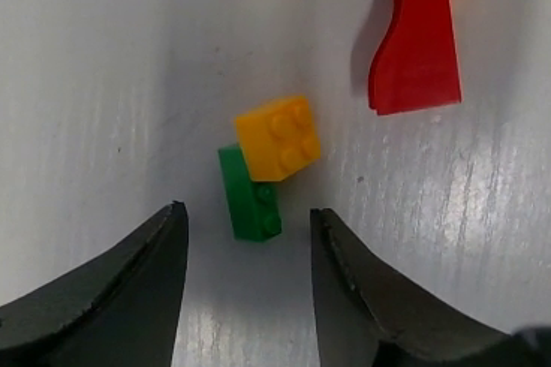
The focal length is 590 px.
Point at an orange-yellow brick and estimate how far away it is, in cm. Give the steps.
Pixel: (277, 137)
Edges: (266, 104), (293, 176)
Apparent size = √((293 - 266)² + (176 - 104)²) = 77 px
Real size ≈ 1.8 cm
Distance = focal length · real size / apparent size = 590 · 1.8 / 77 = 13.8 cm
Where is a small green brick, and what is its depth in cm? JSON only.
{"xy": [249, 195], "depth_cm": 14.3}
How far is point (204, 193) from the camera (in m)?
0.153
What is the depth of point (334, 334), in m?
0.101
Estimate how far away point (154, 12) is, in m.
0.146
